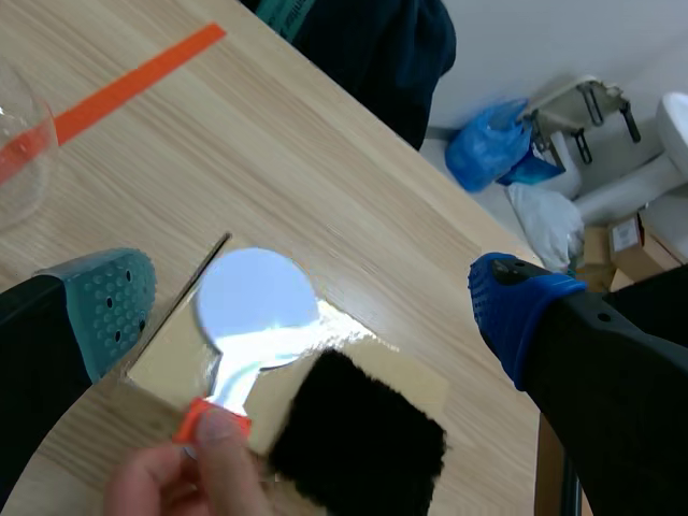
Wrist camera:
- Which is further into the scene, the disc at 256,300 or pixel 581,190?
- My answer is pixel 581,190.
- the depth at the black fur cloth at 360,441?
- Around 22.1 cm.
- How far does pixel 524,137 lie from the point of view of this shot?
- Maybe 176.9 cm.
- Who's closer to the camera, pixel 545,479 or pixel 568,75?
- Pixel 545,479 is the nearer one.
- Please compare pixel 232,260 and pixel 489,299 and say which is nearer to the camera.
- Pixel 489,299, I think.
